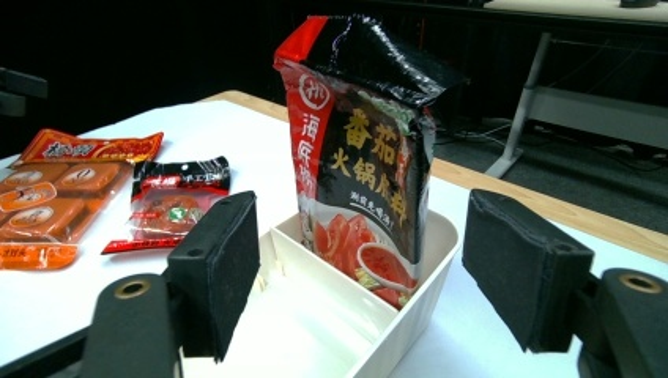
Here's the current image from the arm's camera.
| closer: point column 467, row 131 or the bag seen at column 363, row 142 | the bag seen at column 363, row 142 |
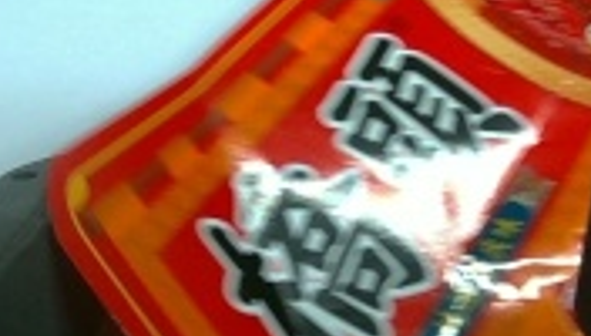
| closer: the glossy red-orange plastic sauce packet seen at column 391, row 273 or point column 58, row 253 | point column 58, row 253 |
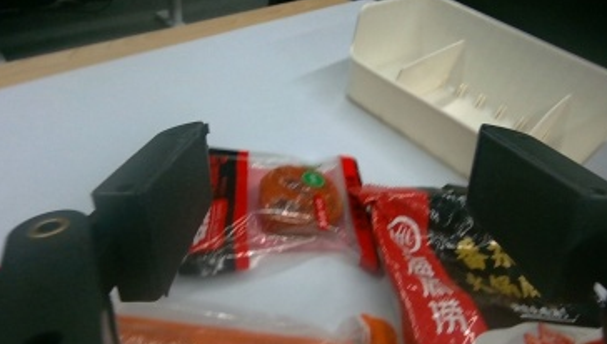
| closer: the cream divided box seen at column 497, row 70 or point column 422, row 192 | point column 422, row 192 |
